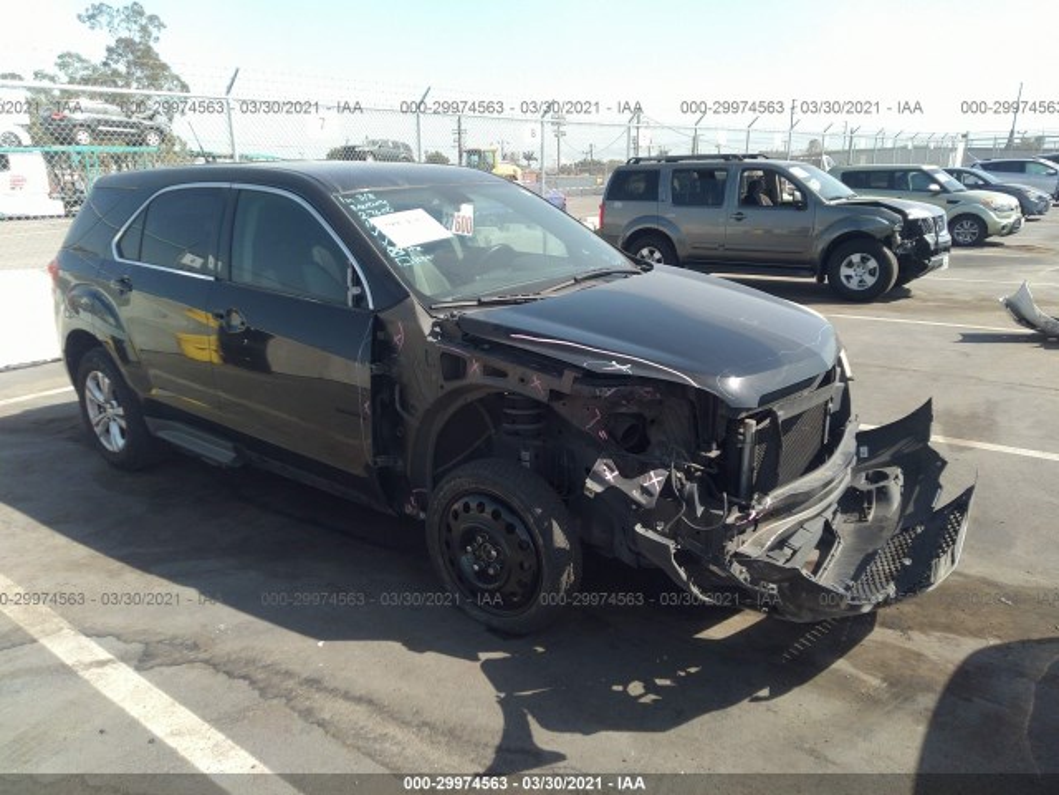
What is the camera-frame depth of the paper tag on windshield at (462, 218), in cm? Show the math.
Opposite edges: (465, 202), (465, 236)
Physical span parallel to the image plane ≈ 17.2 cm
Span in the image = 236 - 202 = 34 px
Focal length ≈ 810 px
Depth = focal length × physical span / span in the image = 810 × 17.2 / 34 = 409.8 cm
